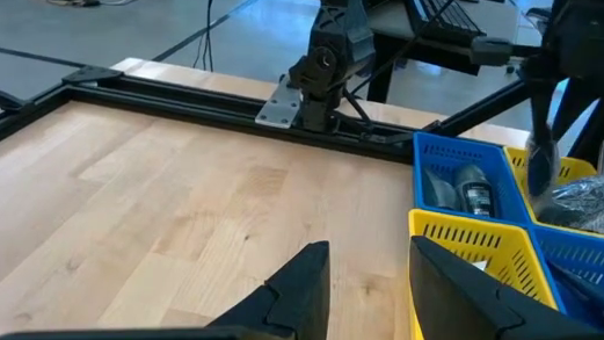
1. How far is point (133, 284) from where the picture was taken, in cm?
33 cm.
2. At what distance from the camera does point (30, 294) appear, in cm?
32 cm.
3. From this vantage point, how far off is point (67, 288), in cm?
32 cm.
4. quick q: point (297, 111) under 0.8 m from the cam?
Yes.
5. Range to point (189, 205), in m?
0.41 m.
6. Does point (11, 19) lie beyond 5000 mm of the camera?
No.
